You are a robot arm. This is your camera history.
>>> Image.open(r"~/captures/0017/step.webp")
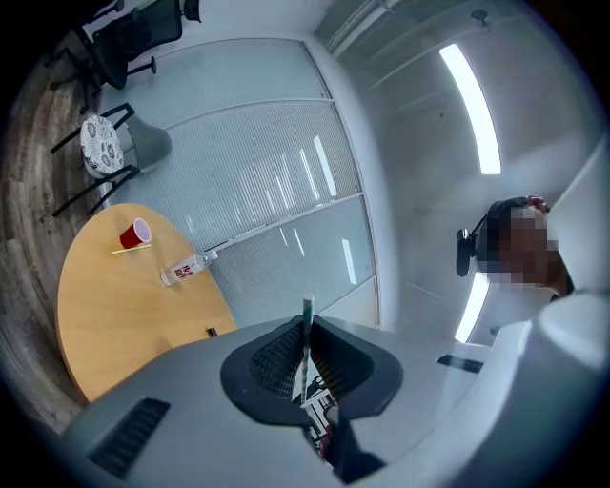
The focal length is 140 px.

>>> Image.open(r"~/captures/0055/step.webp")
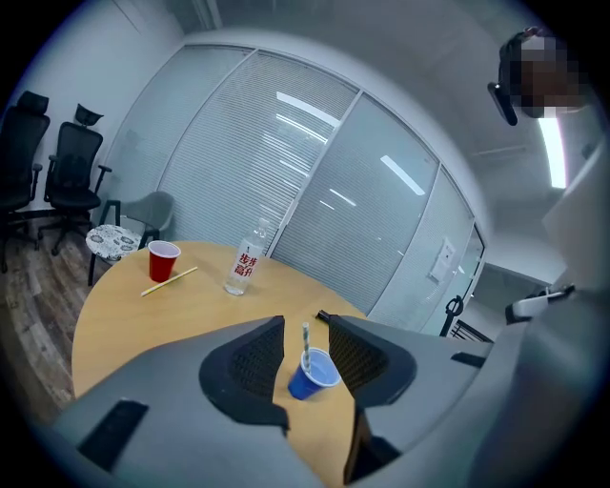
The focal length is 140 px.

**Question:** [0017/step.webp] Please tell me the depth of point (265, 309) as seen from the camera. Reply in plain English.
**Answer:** Estimated at 1.29m.

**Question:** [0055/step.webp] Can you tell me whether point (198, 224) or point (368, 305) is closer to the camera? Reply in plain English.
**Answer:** Point (198, 224) is the nearer one.

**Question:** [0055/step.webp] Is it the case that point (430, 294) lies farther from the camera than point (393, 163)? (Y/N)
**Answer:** Y

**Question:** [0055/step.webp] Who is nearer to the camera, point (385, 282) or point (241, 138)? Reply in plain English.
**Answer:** The closer one is point (241, 138).

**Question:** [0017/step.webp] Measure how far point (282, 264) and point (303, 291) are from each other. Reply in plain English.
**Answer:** 0.38m

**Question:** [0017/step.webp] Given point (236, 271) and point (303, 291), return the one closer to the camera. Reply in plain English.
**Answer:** Point (236, 271).

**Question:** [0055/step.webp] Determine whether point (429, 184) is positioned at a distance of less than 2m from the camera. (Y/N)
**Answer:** Y

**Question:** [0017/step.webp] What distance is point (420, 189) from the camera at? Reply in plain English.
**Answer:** 1.75m, roughly.

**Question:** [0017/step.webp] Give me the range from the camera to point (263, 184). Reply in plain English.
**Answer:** Around 1.10m.

